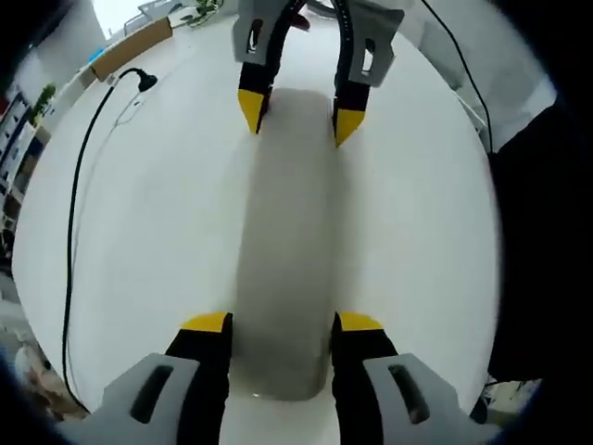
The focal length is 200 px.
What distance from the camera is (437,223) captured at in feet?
0.468

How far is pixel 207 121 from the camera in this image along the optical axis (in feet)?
0.556

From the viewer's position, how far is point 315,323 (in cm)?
8.8

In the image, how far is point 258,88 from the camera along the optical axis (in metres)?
0.114

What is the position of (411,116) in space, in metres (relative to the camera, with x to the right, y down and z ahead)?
(0.155, -0.139, 0.187)

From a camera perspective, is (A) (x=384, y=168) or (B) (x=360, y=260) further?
(A) (x=384, y=168)

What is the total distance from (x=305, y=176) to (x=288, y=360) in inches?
3.94

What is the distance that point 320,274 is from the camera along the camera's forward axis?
9.5 cm

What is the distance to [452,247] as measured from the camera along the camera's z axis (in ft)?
0.446

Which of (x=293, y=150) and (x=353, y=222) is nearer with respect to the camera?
(x=293, y=150)

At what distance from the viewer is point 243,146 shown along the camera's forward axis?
0.521ft

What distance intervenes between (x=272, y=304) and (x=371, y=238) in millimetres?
87

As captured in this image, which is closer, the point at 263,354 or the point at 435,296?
the point at 263,354

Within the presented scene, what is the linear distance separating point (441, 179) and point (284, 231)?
18.0 cm

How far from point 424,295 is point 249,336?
0.439 ft

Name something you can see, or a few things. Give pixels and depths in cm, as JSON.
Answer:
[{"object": "white table", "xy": [148, 231], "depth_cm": 13.4}]

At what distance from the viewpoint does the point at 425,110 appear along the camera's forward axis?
196 millimetres

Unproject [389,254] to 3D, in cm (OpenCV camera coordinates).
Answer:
(7.4, 2.2, 13.3)
